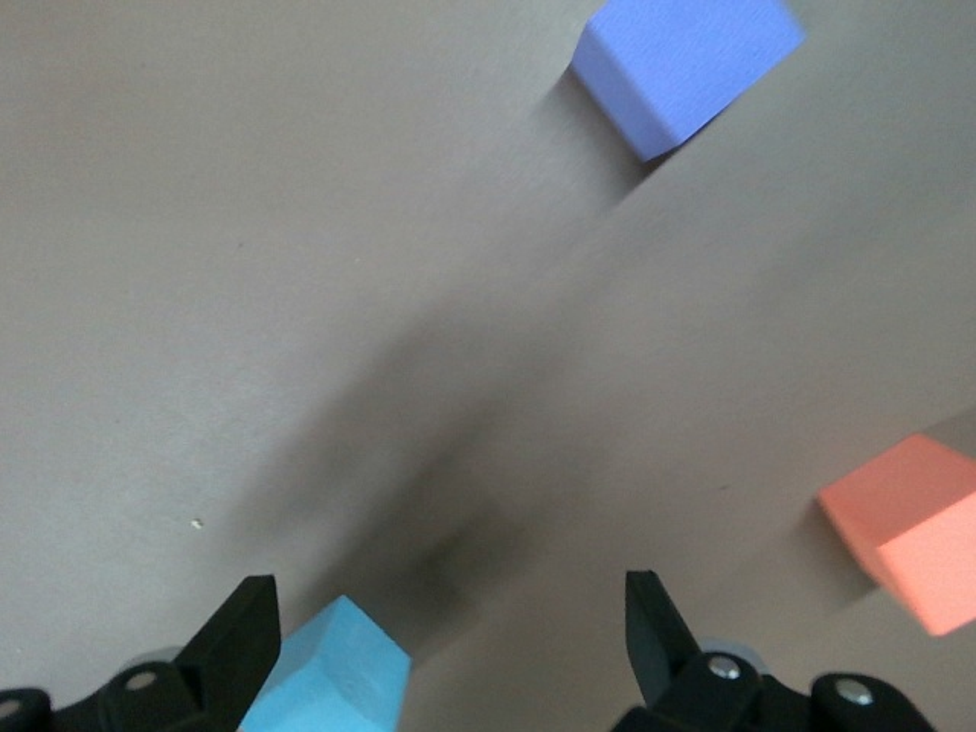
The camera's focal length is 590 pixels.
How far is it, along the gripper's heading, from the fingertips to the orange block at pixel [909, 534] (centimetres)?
11 cm
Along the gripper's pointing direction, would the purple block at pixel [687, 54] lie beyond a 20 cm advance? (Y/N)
N
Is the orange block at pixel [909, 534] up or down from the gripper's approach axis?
down
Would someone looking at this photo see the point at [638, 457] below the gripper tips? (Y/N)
N
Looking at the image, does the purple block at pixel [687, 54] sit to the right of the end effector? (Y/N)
Y
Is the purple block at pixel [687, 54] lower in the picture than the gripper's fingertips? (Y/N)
N
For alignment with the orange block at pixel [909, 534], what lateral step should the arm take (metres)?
right: 0.21 m
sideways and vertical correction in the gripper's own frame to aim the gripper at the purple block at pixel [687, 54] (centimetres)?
right: 9 cm, up: 17 cm
